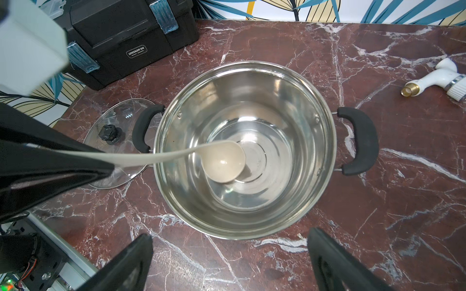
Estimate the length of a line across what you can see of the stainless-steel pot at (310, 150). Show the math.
Physical span ≈ 25.6 cm
Edges: (245, 61), (245, 238)
Span in pixels = 238 − 61 = 177 px
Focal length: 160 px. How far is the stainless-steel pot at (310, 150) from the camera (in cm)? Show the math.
Depth = focal length × physical span ÷ span in pixels = 160 × 25.6 ÷ 177 = 23.1 cm
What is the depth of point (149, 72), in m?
0.527
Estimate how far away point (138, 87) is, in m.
0.510
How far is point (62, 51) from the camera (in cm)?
7.4
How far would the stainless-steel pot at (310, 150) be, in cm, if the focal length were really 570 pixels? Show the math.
Depth = focal length × physical span ÷ span in pixels = 570 × 25.6 ÷ 177 = 82.4 cm
